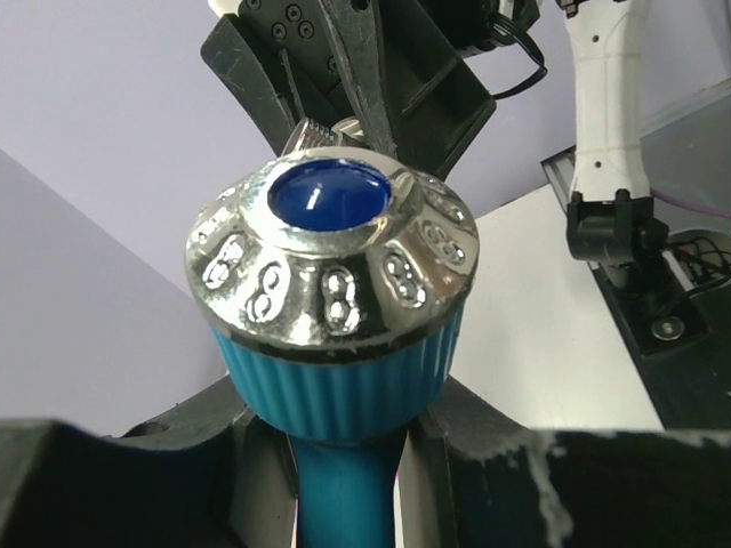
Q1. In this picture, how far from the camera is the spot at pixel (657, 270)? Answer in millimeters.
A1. Approx. 539mm.

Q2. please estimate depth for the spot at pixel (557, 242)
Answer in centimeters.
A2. Approx. 69.7cm.

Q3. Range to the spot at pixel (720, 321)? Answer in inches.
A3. Approx. 19.8in.

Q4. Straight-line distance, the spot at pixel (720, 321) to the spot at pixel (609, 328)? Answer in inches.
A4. Approx. 4.3in.

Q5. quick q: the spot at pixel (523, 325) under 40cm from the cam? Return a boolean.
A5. False

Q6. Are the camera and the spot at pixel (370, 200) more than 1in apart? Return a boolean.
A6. True

